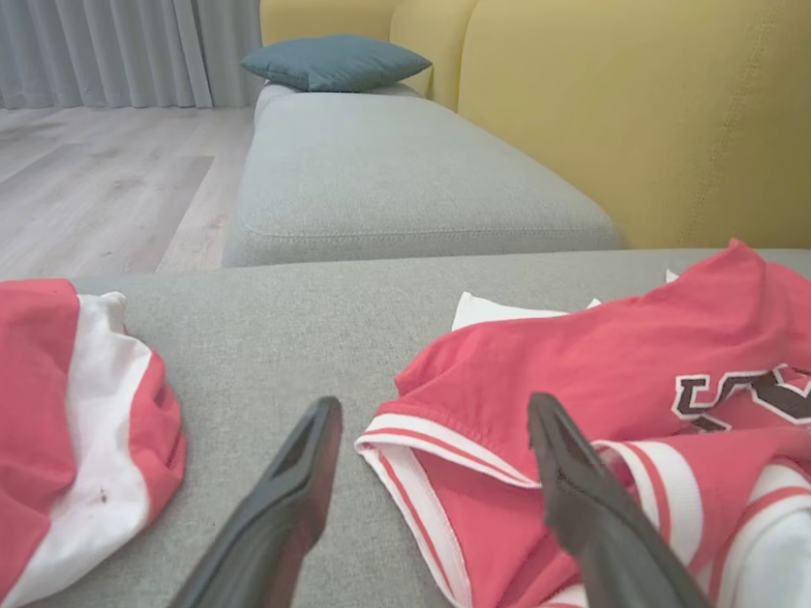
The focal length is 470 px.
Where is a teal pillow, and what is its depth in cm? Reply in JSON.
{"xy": [326, 64], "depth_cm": 143.7}
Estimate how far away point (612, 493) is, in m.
0.08
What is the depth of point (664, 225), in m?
0.68
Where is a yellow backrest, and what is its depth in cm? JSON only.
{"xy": [708, 109], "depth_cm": 57.8}
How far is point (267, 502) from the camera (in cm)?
7.6
